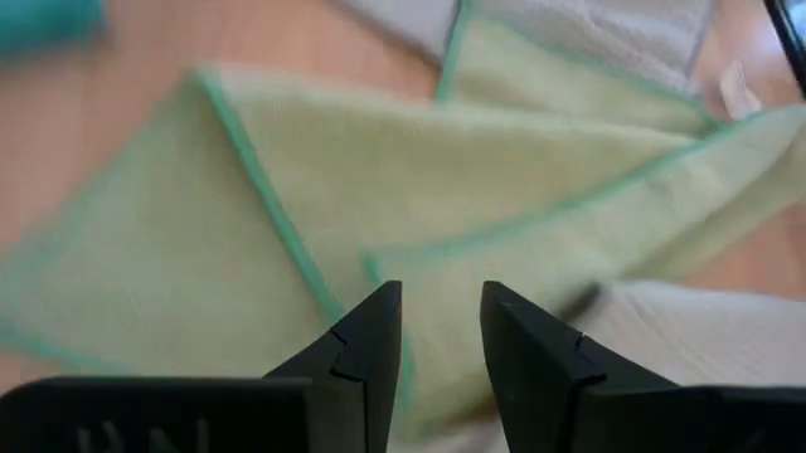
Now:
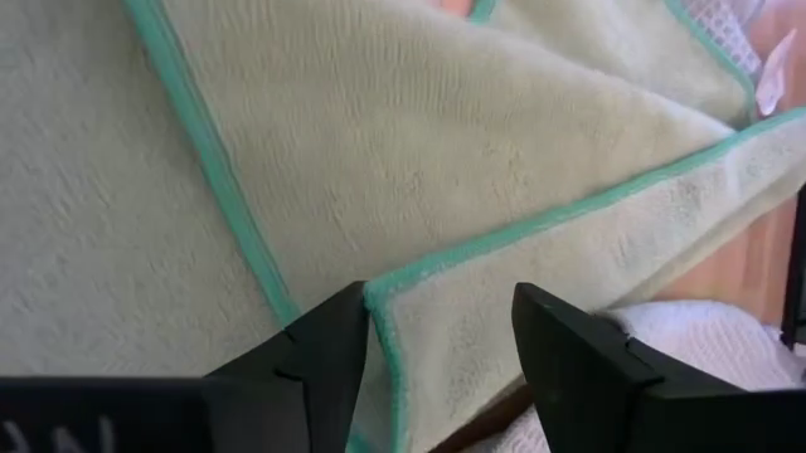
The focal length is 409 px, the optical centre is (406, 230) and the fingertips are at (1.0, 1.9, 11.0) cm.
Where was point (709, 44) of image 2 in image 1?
[640, 84]
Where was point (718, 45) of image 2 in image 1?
[652, 83]
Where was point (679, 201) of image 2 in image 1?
[652, 197]
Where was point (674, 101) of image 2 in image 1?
[624, 126]
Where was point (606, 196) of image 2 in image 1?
[579, 199]
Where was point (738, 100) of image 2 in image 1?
[691, 115]
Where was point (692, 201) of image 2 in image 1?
[665, 196]
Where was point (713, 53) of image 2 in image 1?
[649, 87]
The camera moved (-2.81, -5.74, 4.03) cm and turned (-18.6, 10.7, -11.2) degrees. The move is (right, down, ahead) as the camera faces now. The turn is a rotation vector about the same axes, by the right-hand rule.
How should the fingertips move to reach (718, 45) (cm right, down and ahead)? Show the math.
In image 1: (652, 83)
Lens distortion: small
With the camera's turn undone = (652, 83) rotated by (18.6, -10.7, 11.2) degrees = (625, -15)
Disparity in x = 625 - 718 = -93 px
Pixels from centre = 625 - 406 = 219 px
Depth = (focal length × move right - pixels from centre × move ahead) / disparity = (409 × (-2.81) - 219 × 4.03) / (-93) = (-1149.29 - 882.57) / (-93) = -2031.86 / (-93) = 21.8 cm
Right of the camera ≈ 16.9 cm
Down from the camera ≈ -10.0 cm
Offset = (right, down, depth) - fingertips = (16.9, -10.0, 21.8) - (1.0, 1.9, 11.0) = (15.9, -11.9, 10.8) cm
If I closed now, would that point be between the fingertips? no
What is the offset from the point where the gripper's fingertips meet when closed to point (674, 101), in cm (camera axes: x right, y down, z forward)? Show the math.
In image 1: (624, 126)
Lens distortion: small
With the camera's turn undone = (624, 126) rotated by (18.6, -10.7, 11.2) degrees = (583, 26)
Disparity in x = 583 - 674 = -91 px
Pixels from centre = 583 - 406 = 177 px
Depth = (focal length × move right - pixels from centre × move ahead) / disparity = (409 × (-2.81) - 177 × 4.03) / (-91) = (-1149.29 - 713.31) / (-91) = -1862.6 / (-91) = 20.5 cm
Right of the camera ≈ 13.6 cm
Down from the camera ≈ -6.6 cm
Offset = (right, down, depth) - fingertips = (13.6, -6.6, 20.5) - (1.0, 1.9, 11.0) = (12.6, -8.5, 9.5) cm
If I closed now, would that point be between the fingertips? no
